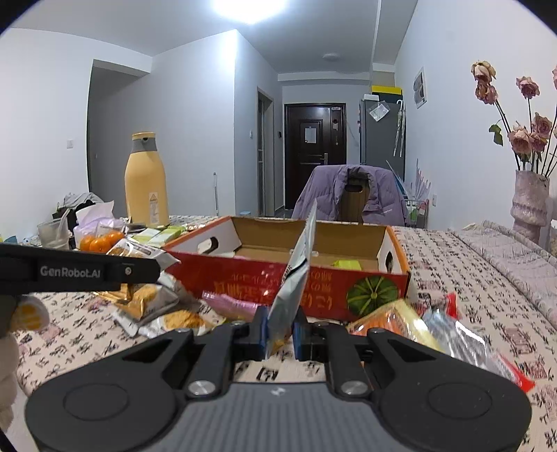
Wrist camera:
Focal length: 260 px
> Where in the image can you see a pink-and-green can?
no pink-and-green can in this image
> Give the pixel coordinates of a silver packet.
(296, 267)
